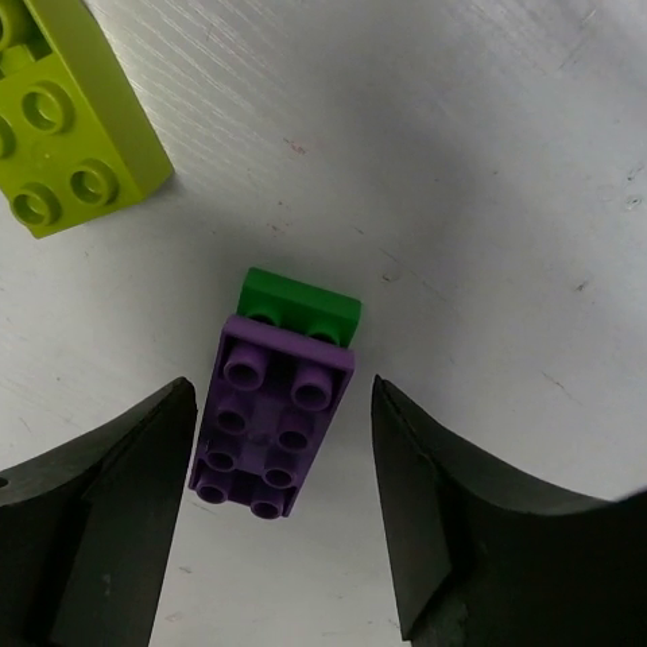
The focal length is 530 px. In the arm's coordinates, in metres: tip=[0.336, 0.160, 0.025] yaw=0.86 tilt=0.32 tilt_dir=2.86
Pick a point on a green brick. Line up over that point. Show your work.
Green brick: pixel (30, 84)
Spot straight below the gripper: (282, 390)
Error right in the image ~ -0.048 m
Error up in the image ~ 0.080 m
Image right, in the arm's axes = (cos(yaw), sin(yaw)) = (cos(0.86), sin(0.86)) = (0.652, 0.758)
Image up, in the arm's axes = (-sin(yaw), cos(yaw)) = (-0.758, 0.652)
Move = error right * image right + error up * image up = -0.048 * (0.652, 0.758) + 0.080 * (-0.758, 0.652) = (-0.092, 0.016) m
New position = tip + move = (0.336, 0.160) + (-0.092, 0.016) = (0.244, 0.176) m
Distance to move = sqrt((-0.092)**2 + 0.016**2) = 0.093 m
Already lined up (within 0.02 m)? 0.093 >= 0.02, so no
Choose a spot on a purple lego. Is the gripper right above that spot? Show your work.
Purple lego: pixel (279, 380)
Spot straight below the gripper: (282, 390)
Error right in the image ~ 0.002 m
Error up in the image ~ 0.016 m
Image right, in the arm's axes = (cos(yaw), sin(yaw)) = (cos(0.86), sin(0.86)) = (0.652, 0.758)
Image up, in the arm's axes = (-sin(yaw), cos(yaw)) = (-0.758, 0.652)
Move = error right * image right + error up * image up = 0.002 * (0.652, 0.758) + 0.016 * (-0.758, 0.652) = (-0.011, 0.012) m
New position = tip + move = (0.336, 0.160) + (-0.011, 0.012) = (0.325, 0.172) m
Distance to move = sqrt((-0.011)**2 + 0.012**2) = 0.016 m
Lined up (within 0.02 m)? 0.016 < 0.02, so yes
